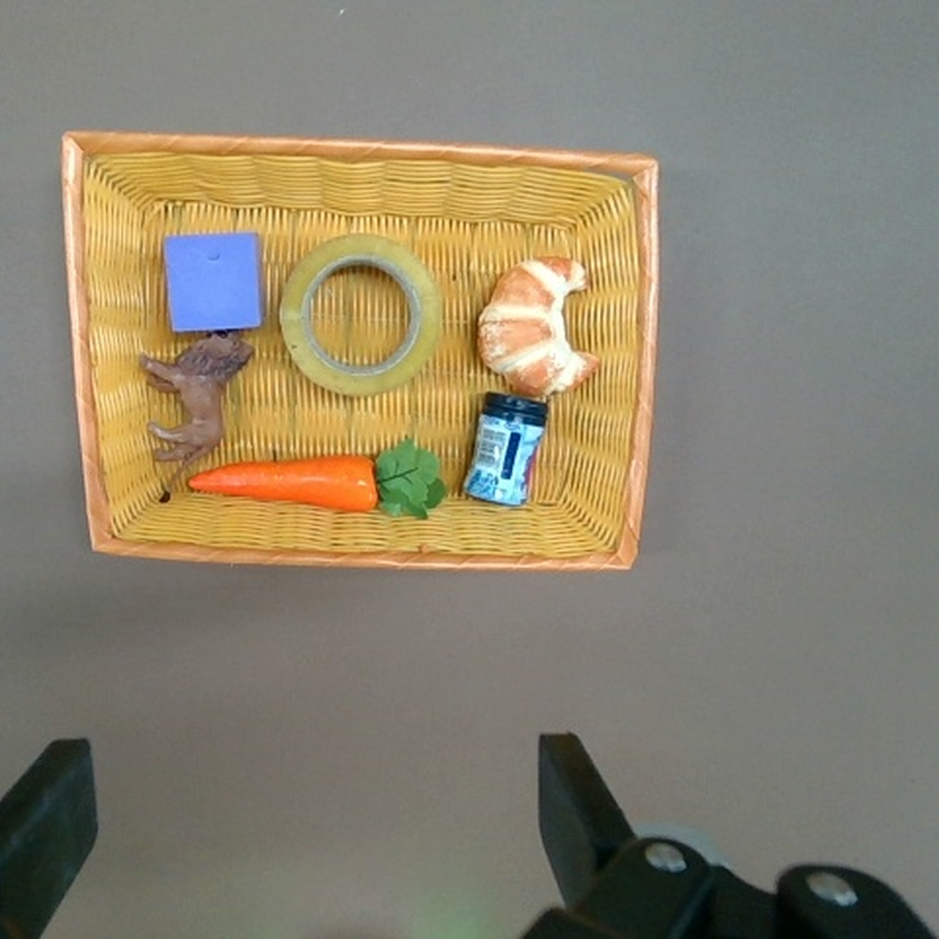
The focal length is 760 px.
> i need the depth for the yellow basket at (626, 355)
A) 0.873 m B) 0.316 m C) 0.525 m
C
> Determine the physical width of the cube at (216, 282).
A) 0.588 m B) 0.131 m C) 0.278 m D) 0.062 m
D
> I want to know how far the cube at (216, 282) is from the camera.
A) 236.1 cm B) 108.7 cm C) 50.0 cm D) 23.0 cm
C
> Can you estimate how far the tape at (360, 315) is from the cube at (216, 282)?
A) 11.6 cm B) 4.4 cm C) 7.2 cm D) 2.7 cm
A
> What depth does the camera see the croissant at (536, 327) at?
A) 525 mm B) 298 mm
A
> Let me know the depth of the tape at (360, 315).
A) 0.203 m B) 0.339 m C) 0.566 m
C
